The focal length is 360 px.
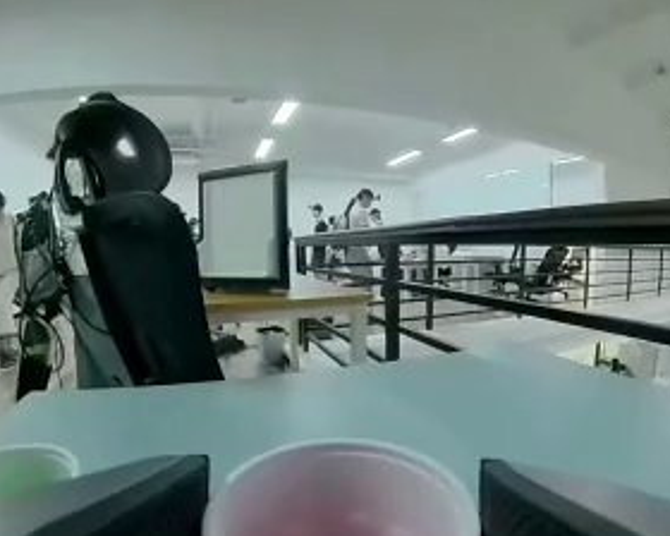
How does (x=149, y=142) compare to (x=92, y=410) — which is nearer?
(x=92, y=410)

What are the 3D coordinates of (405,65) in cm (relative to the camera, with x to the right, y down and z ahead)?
(66.4, -193.3, 319.2)

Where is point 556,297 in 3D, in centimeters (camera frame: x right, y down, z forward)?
(333.6, 42.3, 493.5)

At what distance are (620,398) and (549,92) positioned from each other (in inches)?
185.40

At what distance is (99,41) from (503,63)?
12.819 ft

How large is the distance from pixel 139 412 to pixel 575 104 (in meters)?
5.41

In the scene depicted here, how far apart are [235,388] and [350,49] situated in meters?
3.31

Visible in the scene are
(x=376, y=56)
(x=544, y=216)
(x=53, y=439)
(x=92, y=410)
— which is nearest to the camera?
(x=53, y=439)

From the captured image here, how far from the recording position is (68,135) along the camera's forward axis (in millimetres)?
497

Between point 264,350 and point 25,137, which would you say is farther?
point 25,137

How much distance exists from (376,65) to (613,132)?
3.81 metres

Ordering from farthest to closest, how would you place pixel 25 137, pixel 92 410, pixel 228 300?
pixel 25 137 → pixel 228 300 → pixel 92 410

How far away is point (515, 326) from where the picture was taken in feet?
12.18

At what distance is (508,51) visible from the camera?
3506 mm

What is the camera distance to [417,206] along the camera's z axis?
18.927 feet

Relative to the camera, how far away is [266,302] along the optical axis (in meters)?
1.21

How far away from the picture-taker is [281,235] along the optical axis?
1281mm

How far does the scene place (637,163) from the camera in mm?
4625

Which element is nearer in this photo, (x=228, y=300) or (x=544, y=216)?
(x=544, y=216)

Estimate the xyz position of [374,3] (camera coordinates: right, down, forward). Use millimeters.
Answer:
(356, -2445, 2942)

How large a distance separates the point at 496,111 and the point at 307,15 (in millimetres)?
2222

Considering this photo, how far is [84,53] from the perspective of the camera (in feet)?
7.41

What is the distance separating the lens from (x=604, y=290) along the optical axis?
471.1 cm
